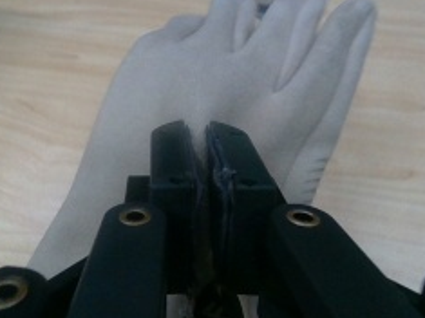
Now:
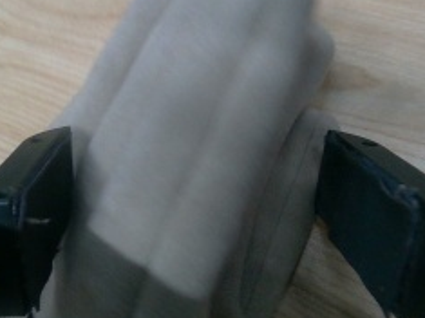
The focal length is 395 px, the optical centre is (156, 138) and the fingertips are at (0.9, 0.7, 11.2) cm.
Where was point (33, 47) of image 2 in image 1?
[77, 150]
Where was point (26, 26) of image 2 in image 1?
[66, 137]
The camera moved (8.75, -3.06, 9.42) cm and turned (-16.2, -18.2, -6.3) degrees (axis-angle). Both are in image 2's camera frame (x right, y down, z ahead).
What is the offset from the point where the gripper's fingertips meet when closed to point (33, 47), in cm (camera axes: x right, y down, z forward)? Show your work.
Same point in image 1: (77, 150)
Lens distortion: small
Without the rotation = (77, 150) rotated by (16.2, 18.2, 6.3) degrees = (209, 34)
Shift in x = 209 - 33 = 176 px
Pixels from centre = 209 - 156 = 53 px
Depth = (focal length · move right - pixels from centre · move ahead) / shift = (395 · 8.75 - 53 · 9.42) / 176 = (3456.25 - 499.26) / 176 = 2956.99 / 176 = 16.8 cm
Right of the camera = (x - centre x) · depth / focal length = (33 - 156) · 16.8 / 395 = -5.2 cm
Down from the camera = (y - centre y) · depth / focal length = (47 - 138) · 16.8 / 395 = -3.9 cm
Offset = (right, down, depth) - fingertips = (-5.2, -3.9, 16.8) - (0.9, 0.7, 11.2) = (-6.1, -4.6, 5.6) cm
Is that point where the fingertips would close? no
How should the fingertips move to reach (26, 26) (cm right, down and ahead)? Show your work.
Same point in image 1: (66, 137)
Lens distortion: small
Without the rotation = (66, 137) rotated by (16.2, 18.2, 6.3) degrees = (200, 19)
Shift in x = 200 - 26 = 174 px
Pixels from centre = 200 - 156 = 44 px
Depth = (focal length · move right - pixels from centre · move ahead) / shift = (395 · 8.75 - 44 · 9.42) / 174 = (3456.25 - 414.48) / 174 = 3041.77 / 174 = 17.5 cm
Right of the camera = (x - centre x) · depth / focal length = (26 - 156) · 17.5 / 395 = -5.8 cm
Down from the camera = (y - centre y) · depth / focal length = (26 - 138) · 17.5 / 395 = -5.0 cm
Offset = (right, down, depth) - fingertips = (-5.8, -5.0, 17.5) - (0.9, 0.7, 11.2) = (-6.7, -5.7, 6.3) cm
Is that point where the fingertips would close? no
